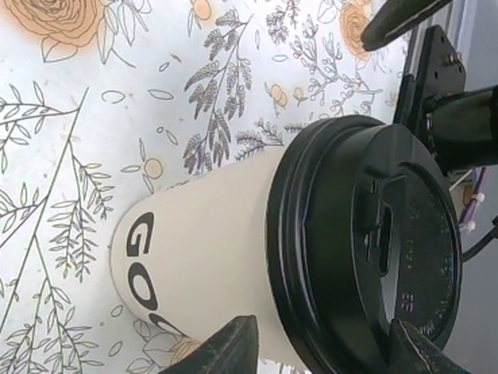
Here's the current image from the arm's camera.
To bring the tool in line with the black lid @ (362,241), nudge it right.
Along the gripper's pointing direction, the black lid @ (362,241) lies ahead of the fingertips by 0.013 meters.
